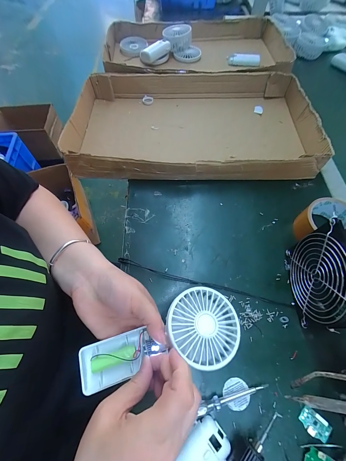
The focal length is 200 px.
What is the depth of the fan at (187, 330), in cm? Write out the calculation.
Opposite edges: (79, 355), (239, 323)
True span: about 19.4 cm
Span in pixels = sqrt((239 - 79)^2 + (355 - 323)^2) = 163 px
Distance from the camera = focal length * true span / span in pixels = 200 * 19.4 / 163 = 23.8 cm
